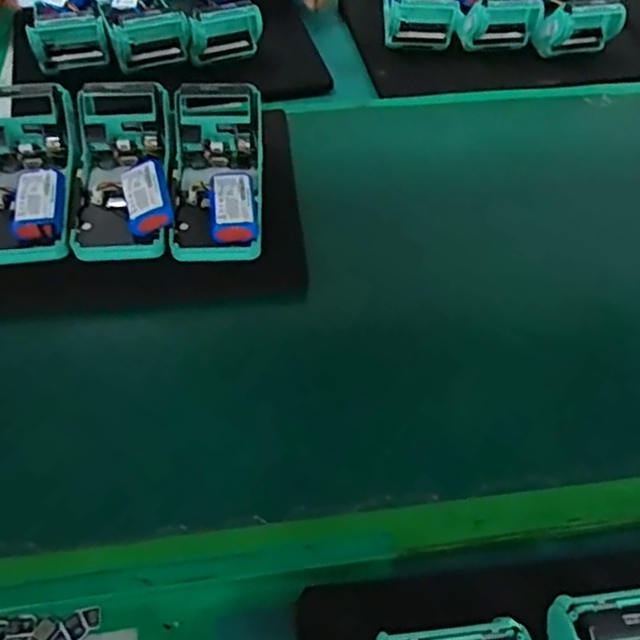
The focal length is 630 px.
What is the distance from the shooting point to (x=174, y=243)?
19.94 inches

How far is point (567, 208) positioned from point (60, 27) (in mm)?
533

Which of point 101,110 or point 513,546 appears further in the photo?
point 101,110

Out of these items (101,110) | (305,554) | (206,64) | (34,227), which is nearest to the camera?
(305,554)

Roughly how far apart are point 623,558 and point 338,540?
7.12 inches

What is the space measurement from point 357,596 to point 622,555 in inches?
6.76

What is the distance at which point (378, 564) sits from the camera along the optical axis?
1.236ft

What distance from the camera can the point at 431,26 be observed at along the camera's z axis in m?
0.77

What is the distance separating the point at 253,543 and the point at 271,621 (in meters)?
0.04

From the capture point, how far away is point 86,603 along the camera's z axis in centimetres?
36.0

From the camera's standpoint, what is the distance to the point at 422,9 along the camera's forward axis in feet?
2.48

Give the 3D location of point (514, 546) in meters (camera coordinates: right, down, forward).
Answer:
(0.122, 0.142, 0.394)

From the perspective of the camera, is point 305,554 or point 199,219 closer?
point 305,554

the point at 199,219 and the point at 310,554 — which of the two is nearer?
the point at 310,554

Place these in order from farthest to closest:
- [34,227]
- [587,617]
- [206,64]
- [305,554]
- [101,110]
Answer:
[206,64] → [101,110] → [34,227] → [305,554] → [587,617]

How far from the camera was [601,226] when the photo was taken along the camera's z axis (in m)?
0.58

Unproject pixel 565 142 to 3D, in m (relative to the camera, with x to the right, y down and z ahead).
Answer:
(0.249, -0.180, 0.654)

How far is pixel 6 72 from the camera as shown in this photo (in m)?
0.73

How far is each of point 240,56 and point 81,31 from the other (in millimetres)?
175

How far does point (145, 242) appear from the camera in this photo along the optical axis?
50.6cm

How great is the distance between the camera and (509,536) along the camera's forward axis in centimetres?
39.5

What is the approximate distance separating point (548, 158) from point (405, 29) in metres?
0.26

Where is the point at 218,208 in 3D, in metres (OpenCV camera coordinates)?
(-0.082, -0.089, 0.508)
